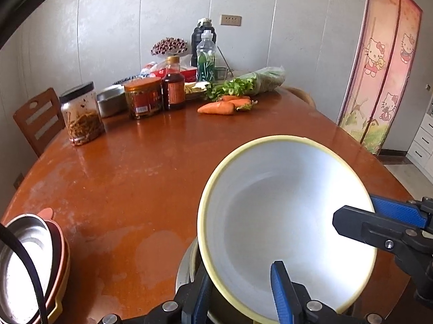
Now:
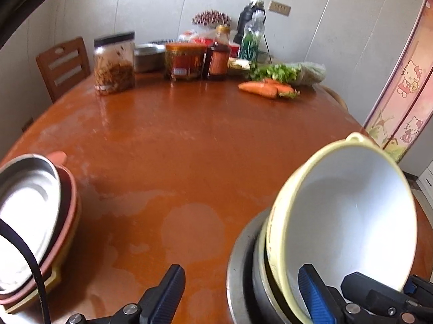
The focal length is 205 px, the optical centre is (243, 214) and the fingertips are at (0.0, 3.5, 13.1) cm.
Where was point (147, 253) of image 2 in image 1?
[125, 279]
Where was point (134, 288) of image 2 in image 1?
[119, 309]
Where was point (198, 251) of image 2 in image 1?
[164, 271]
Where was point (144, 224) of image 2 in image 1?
[121, 256]
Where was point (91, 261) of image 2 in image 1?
[85, 293]
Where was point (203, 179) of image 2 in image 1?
[166, 209]
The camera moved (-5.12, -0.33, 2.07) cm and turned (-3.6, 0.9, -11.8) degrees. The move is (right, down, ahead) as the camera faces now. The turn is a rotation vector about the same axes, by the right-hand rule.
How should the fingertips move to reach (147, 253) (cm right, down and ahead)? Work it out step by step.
Match in image 1: (125, 279)
Lens distortion: too large to triangulate
Depth by eye ≈ 15.5 cm
Right of the camera ≈ -8.0 cm
Down from the camera ≈ 3.3 cm
From the fingertips = (right, down, depth) - fingertips = (-8.0, 3.3, 15.5) - (0.0, 3.5, 13.1) = (-8.0, -0.2, 2.4) cm
Would closing now pinch that exact spot? no
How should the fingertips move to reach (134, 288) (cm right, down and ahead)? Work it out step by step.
Match in image 1: (119, 309)
Lens distortion: too large to triangulate
Depth by eye ≈ 13.5 cm
Right of the camera ≈ -8.4 cm
Down from the camera ≈ 5.8 cm
From the fingertips = (right, down, depth) - fingertips = (-8.4, 5.8, 13.5) - (0.0, 3.5, 13.1) = (-8.4, 2.3, 0.4) cm
Would closing now pinch that exact spot? no
